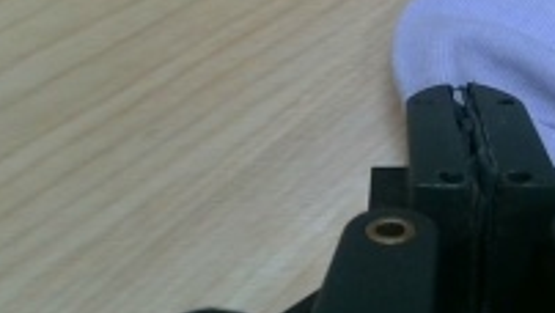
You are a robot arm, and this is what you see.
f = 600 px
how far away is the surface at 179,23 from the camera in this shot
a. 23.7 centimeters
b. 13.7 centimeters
b
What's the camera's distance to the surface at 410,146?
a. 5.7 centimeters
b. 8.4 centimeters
b
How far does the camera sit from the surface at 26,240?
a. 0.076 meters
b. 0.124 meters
b
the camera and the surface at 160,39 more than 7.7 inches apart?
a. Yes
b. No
b
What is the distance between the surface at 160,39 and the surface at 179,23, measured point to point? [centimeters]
0.6 centimeters
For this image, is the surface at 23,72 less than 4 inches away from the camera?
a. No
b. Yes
a
